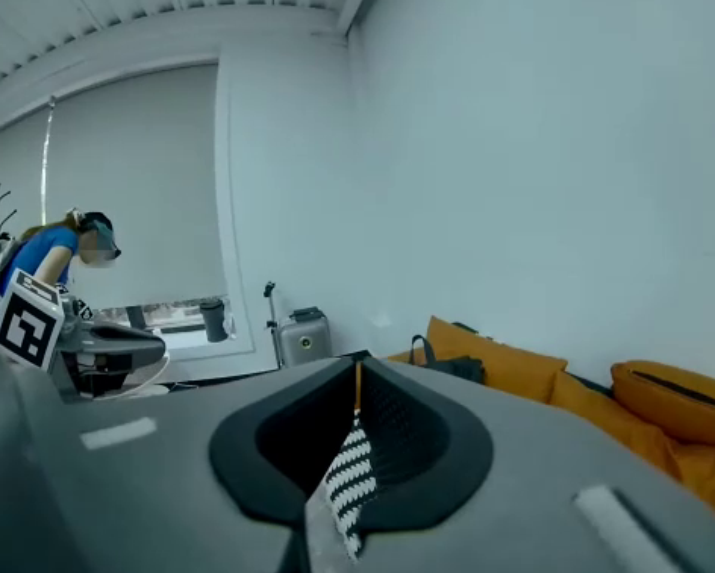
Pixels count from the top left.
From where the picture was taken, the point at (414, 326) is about 1.4 meters away.
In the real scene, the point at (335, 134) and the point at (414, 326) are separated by 1.5 meters, point to point.
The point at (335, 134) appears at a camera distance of 1.5 meters.
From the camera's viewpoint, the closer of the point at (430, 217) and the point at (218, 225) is the point at (430, 217).
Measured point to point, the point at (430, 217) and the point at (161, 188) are 1.9 meters apart.
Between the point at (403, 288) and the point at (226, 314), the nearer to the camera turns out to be the point at (403, 288).
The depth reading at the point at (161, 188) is 1.3 meters.
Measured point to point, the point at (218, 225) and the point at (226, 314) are 0.7 meters apart.
